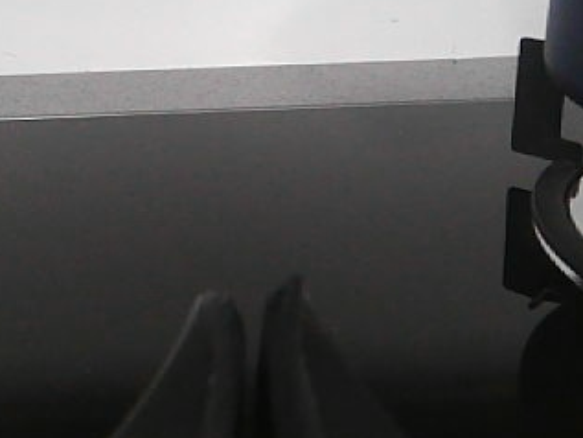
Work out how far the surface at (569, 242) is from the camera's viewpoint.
31.9 centimetres.

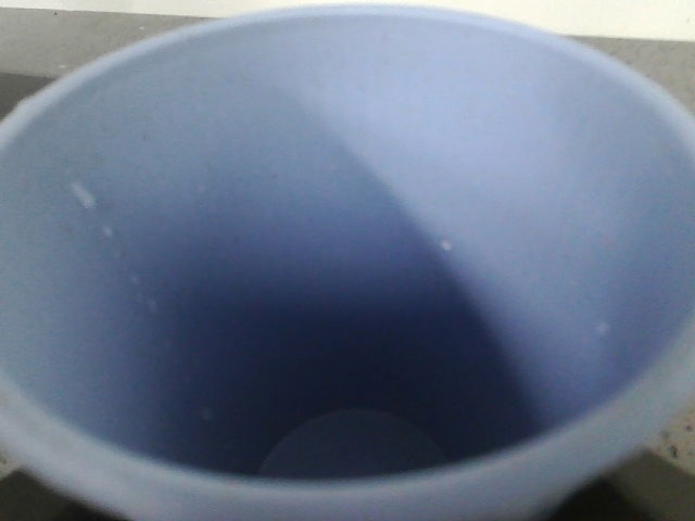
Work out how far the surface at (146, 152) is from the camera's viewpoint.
8.9 centimetres.

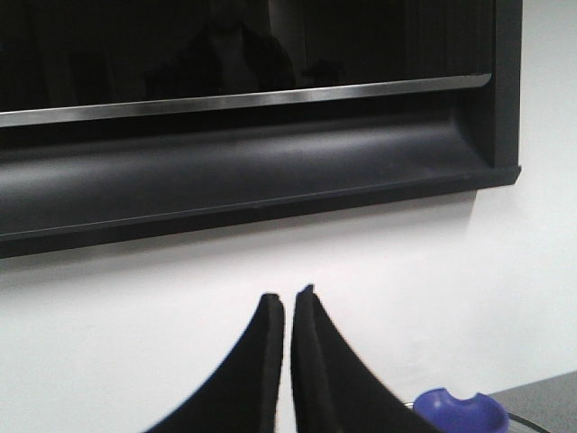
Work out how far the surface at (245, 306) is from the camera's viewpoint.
53.6 centimetres.

